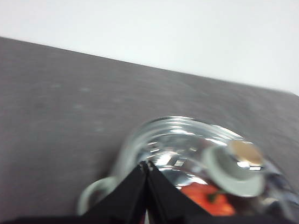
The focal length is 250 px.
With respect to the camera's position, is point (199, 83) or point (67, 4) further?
point (199, 83)

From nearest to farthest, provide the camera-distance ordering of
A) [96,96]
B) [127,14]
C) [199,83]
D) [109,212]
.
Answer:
[109,212] < [96,96] < [127,14] < [199,83]

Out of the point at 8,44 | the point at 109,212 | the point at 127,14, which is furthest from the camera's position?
the point at 127,14

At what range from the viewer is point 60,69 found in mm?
623

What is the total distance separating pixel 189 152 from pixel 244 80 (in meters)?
0.731

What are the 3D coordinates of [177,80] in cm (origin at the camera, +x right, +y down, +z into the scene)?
(9.4, -10.3, 81.4)

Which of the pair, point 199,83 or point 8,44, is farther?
point 199,83

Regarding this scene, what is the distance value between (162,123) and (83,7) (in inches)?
18.66

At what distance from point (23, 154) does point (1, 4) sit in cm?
42.6

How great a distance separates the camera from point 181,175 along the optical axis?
1.109 ft

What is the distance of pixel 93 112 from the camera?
20.98 inches

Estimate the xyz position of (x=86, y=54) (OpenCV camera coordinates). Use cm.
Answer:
(-18.7, -17.2, 74.0)

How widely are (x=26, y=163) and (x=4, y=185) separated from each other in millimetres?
48

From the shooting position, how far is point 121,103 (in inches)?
23.36

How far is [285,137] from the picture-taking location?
742 millimetres

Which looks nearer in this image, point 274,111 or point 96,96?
point 96,96

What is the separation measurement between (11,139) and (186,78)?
59.8 cm

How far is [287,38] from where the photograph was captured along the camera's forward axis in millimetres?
911

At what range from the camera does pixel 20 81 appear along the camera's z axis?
0.533m

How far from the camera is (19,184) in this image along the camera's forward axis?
1.134 feet

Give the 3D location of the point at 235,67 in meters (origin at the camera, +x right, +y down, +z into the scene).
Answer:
(0.322, -0.168, 0.937)

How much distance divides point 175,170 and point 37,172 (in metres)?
0.210

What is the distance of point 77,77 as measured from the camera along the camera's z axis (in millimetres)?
621
